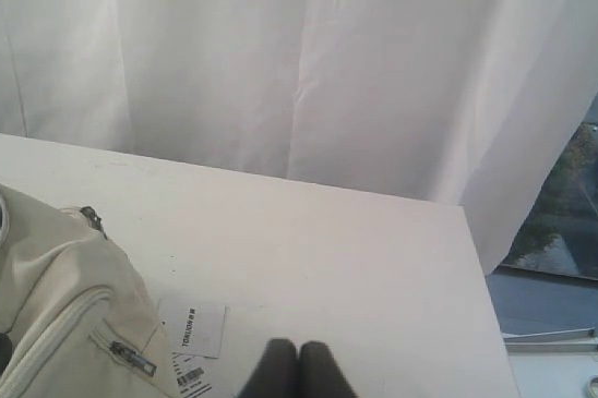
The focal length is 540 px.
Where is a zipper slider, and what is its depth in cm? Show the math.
Location: (132, 357)
Edge pixels: (112, 343), (154, 371)
Span in pixels = sqrt((154 - 112)^2 + (371 - 343)^2) = 50 px
Actual span ≈ 4.2 cm
Depth = focal length * actual span / span in pixels = 540 * 4.2 / 50 = 45.4 cm
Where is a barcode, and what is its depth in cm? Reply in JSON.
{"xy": [195, 373], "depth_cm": 51.5}
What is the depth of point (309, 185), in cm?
77.4
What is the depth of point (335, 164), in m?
0.831
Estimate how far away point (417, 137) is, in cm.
80.0
